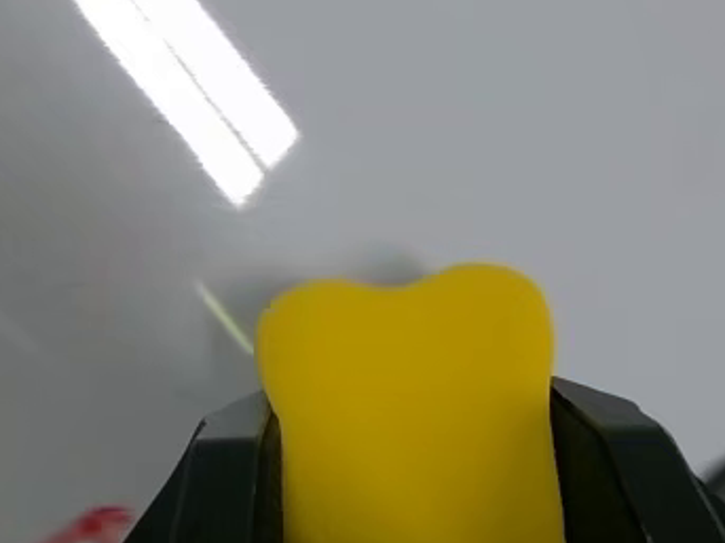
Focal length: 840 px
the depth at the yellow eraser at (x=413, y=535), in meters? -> approximately 0.08 m
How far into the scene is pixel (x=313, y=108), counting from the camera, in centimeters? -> approximately 12 cm
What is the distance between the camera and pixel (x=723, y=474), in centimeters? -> approximately 12 cm
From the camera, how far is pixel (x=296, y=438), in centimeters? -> approximately 9 cm
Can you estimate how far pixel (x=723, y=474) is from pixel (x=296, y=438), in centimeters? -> approximately 7 cm
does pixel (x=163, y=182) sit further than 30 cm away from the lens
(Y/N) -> N
